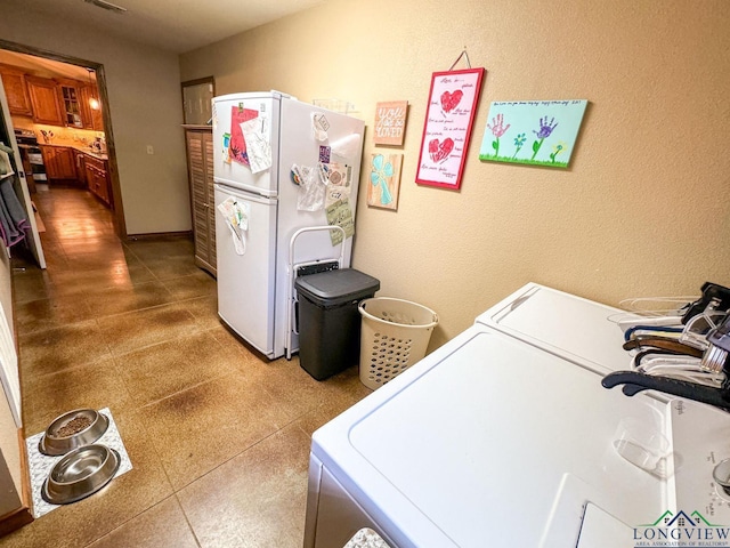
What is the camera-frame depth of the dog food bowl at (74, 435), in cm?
140.0
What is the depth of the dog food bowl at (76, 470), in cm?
124.8
